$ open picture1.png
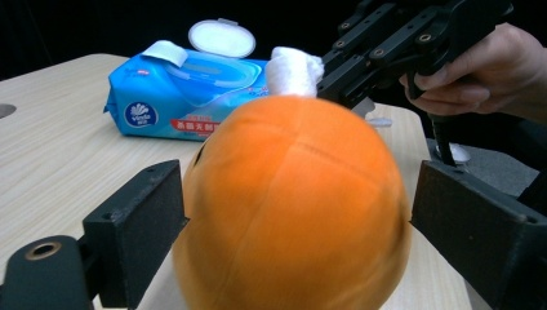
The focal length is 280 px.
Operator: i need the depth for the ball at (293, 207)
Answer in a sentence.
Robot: Looking through the camera, the ball at (293, 207) is about 72 mm away.
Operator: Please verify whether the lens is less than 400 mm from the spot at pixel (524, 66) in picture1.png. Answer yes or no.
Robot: Yes
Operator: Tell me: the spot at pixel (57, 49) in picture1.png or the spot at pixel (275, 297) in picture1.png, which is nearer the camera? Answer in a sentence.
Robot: Of the two, the spot at pixel (57, 49) in picture1.png and the spot at pixel (275, 297) in picture1.png, the one nearest the camera is the spot at pixel (275, 297) in picture1.png.
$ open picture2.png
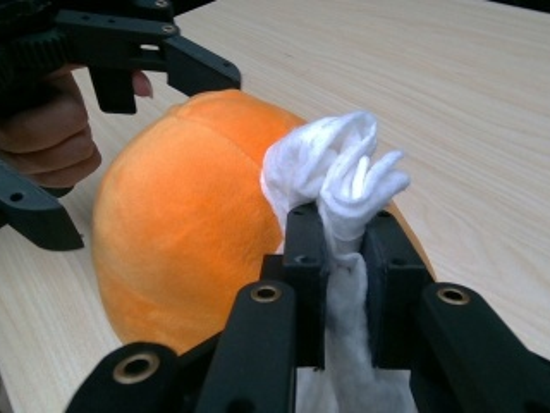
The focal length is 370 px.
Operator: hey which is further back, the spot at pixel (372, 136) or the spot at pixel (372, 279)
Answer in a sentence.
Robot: Out of the spot at pixel (372, 136) and the spot at pixel (372, 279), the one further from the camera is the spot at pixel (372, 136).
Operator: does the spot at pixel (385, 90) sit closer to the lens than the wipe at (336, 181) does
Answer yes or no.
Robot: No
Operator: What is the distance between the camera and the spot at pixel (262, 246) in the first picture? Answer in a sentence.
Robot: The camera depth at the spot at pixel (262, 246) in the first picture is 71 mm.
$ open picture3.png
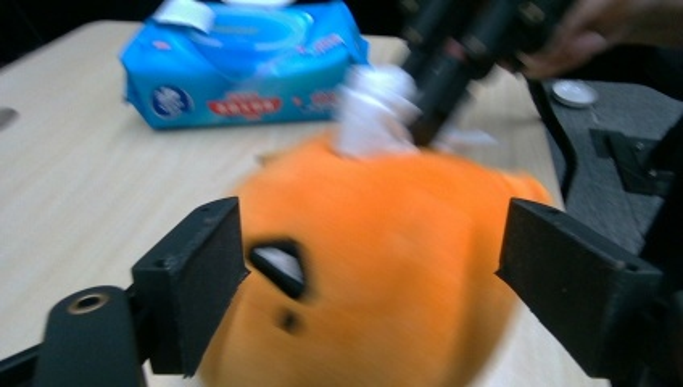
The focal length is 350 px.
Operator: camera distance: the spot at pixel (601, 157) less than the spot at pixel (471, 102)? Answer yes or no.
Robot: No
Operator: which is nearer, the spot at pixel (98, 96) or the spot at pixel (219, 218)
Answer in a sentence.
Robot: The nearer to the camera, of the spot at pixel (98, 96) and the spot at pixel (219, 218), is the spot at pixel (219, 218).
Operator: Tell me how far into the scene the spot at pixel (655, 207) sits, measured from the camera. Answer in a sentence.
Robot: Along the camera's viewing axis, the spot at pixel (655, 207) is 1064 mm out.
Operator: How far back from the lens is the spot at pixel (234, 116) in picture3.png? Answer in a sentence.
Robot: Looking through the camera, the spot at pixel (234, 116) in picture3.png is about 304 mm away.
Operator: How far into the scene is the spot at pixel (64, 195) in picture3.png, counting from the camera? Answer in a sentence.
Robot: The distance between the lens and the spot at pixel (64, 195) in picture3.png is 266 mm.
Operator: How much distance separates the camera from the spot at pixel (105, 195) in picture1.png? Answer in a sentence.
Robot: The estimated depth of the spot at pixel (105, 195) in picture1.png from the camera is 239 mm.
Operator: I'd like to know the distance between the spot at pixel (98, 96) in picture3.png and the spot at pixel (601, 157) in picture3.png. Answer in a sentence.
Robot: The spot at pixel (98, 96) in picture3.png and the spot at pixel (601, 157) in picture3.png sit about 1458 mm from each other.
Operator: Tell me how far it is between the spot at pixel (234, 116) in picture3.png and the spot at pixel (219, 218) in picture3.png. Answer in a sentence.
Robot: The distance separating the spot at pixel (234, 116) in picture3.png and the spot at pixel (219, 218) in picture3.png is roughly 242 mm.
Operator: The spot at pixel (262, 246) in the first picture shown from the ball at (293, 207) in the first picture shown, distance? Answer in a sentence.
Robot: The direct distance between the spot at pixel (262, 246) in the first picture shown and the ball at (293, 207) in the first picture shown works out to 13 mm.
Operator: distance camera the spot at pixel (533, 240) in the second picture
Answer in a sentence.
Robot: The spot at pixel (533, 240) in the second picture sits 216 mm from the camera.
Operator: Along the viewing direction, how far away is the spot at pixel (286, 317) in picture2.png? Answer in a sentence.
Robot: From the lens, the spot at pixel (286, 317) in picture2.png is about 62 mm away.
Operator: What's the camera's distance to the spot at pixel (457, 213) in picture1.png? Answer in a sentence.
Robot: The spot at pixel (457, 213) in picture1.png has a depth from the camera of 74 mm.
